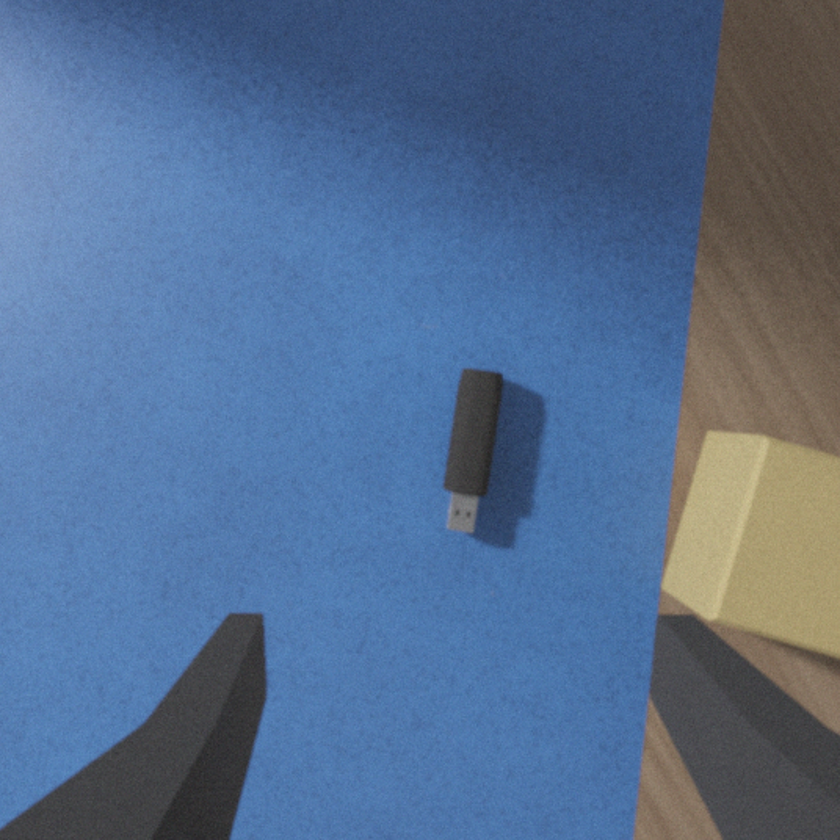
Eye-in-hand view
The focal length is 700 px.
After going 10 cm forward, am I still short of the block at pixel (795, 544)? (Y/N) N
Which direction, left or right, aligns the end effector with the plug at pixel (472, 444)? right
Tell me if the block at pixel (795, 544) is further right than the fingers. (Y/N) Y
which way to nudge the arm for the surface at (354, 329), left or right left
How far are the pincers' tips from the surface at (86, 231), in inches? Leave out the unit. 7.5
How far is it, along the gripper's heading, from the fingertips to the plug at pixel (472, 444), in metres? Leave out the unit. 0.108
